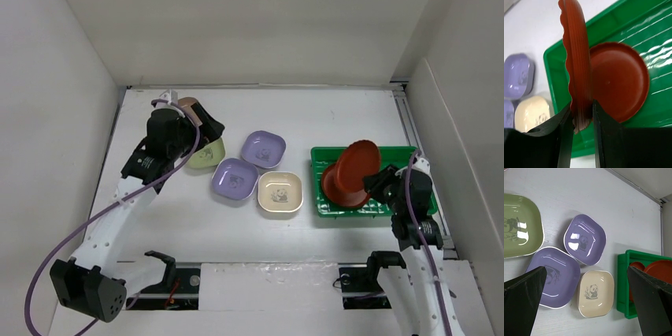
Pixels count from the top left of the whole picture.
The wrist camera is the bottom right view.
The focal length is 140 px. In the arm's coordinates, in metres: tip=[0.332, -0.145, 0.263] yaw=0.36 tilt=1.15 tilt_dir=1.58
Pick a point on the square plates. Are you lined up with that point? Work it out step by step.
Square plates: at (585, 240)
Going straight down, the gripper lands at: (530, 271)
Gap right in the picture ~ 0.168 m
Gap up in the picture ~ 0.106 m
Picture right, in the arm's axes = (cos(yaw), sin(yaw)) = (cos(0.36), sin(0.36)) = (0.936, 0.352)
Picture up, in the arm's axes = (-sin(yaw), cos(yaw)) = (-0.352, 0.936)
Move = gap right * picture right + gap up * picture up = 0.168 * (0.936, 0.352) + 0.106 * (-0.352, 0.936) = (0.120, 0.158) m
New position = tip + move = (0.332, -0.145) + (0.120, 0.158) = (0.452, 0.013) m
Distance to move = sqrt(0.120**2 + 0.158**2) = 0.198 m
Lined up (within 0.02 m)? 0.198 >= 0.02, so no
